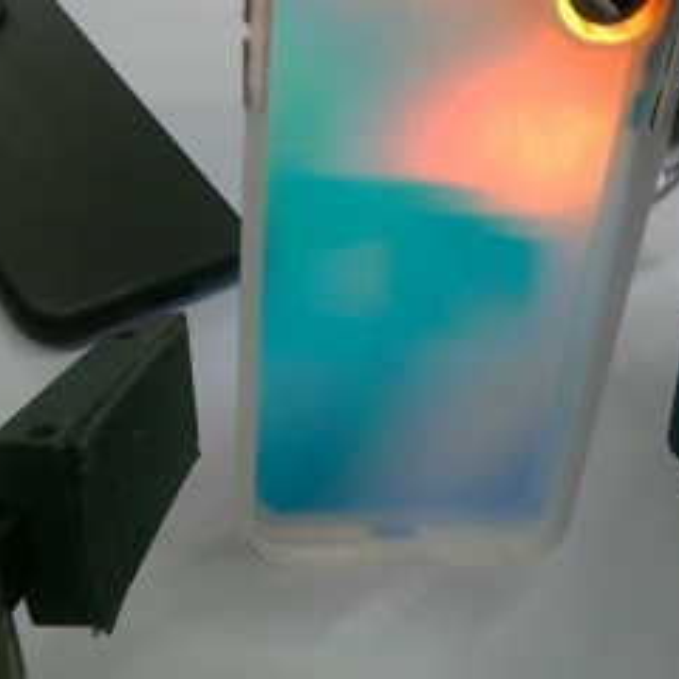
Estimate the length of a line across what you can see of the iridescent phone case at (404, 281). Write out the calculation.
True span ≈ 7.5 cm
Opposite edges: (244, 281), (626, 281)
Span in pixels = 626 - 244 = 382 px
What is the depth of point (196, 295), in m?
0.19
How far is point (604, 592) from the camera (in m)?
0.20
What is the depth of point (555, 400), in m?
0.13
